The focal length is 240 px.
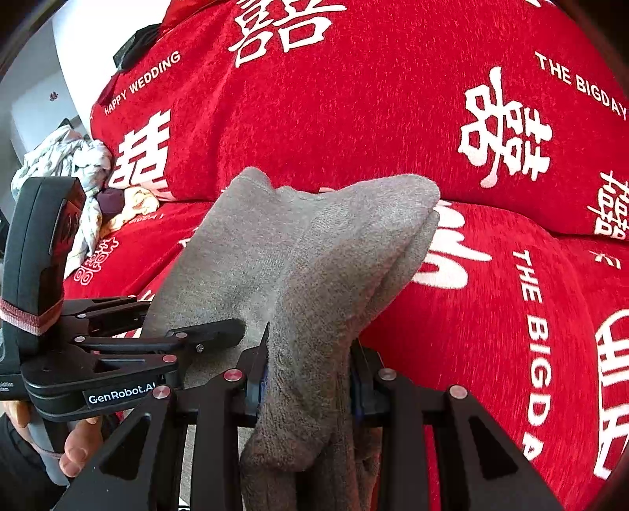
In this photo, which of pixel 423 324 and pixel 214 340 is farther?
pixel 423 324

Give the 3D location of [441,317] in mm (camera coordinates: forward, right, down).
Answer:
(221, 139, 51)

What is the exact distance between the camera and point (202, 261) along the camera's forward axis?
17.4cm

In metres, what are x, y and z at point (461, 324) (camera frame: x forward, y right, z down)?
(0.209, 0.158, 0.057)

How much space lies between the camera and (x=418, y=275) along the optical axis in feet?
0.88

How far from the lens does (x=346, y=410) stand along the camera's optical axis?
7.6cm

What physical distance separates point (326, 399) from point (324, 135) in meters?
0.40

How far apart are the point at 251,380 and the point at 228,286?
0.09 m

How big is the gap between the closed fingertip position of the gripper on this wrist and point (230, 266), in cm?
8.0

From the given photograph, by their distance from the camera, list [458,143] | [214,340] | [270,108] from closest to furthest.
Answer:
1. [214,340]
2. [458,143]
3. [270,108]

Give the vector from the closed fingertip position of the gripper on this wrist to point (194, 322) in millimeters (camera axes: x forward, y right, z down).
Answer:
(19, -78, 0)

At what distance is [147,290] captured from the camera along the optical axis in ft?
1.26

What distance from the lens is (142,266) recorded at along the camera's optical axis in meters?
0.44

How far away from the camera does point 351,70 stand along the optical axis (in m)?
0.28

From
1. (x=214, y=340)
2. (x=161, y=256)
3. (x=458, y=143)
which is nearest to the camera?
(x=214, y=340)

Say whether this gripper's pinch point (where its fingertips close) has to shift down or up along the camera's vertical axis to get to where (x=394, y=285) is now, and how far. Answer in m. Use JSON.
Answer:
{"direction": "up", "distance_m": 0.029}

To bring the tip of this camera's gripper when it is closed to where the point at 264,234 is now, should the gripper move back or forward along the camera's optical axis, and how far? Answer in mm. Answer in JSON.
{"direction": "forward", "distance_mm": 61}

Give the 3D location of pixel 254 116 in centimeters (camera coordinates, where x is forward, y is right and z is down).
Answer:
(38.7, -10.3, -29.0)

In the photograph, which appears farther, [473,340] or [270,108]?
[270,108]

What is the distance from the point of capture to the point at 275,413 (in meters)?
0.07

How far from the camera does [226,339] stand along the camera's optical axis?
0.459 feet

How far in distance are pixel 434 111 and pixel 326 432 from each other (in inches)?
15.91

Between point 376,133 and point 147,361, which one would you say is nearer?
point 147,361

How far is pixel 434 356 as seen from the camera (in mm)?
195

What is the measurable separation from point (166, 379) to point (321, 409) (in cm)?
6.9

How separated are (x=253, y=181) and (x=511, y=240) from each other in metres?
0.38

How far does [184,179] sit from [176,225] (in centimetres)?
12.2
